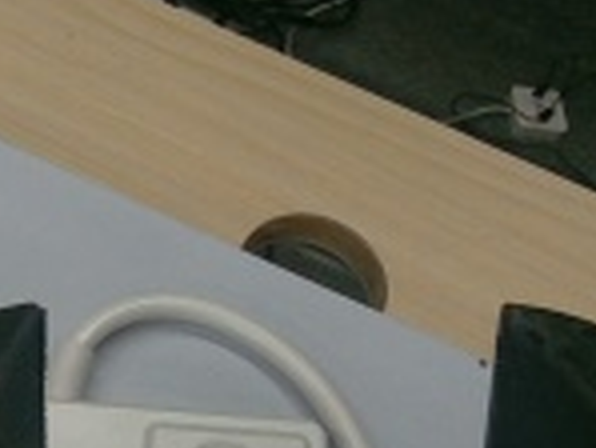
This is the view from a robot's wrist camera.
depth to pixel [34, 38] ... 31.4 centimeters.
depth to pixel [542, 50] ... 135.0 centimeters.
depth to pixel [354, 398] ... 23.7 centimeters.
